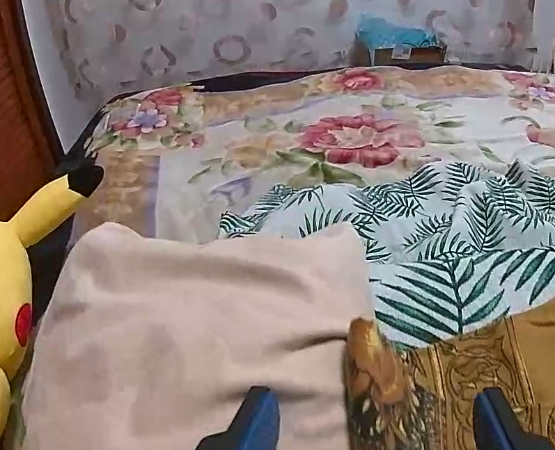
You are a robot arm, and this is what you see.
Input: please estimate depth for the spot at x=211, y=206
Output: About 29.8 inches.
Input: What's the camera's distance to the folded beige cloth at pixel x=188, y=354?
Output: About 5.4 inches.
